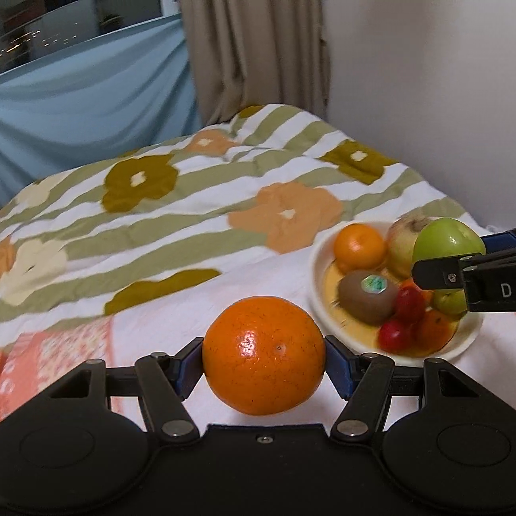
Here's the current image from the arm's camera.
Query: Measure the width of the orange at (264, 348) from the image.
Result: It's about 2.2 inches across.
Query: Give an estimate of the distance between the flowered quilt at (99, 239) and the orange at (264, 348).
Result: 27.7 inches or so.
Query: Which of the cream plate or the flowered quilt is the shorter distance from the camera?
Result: The cream plate.
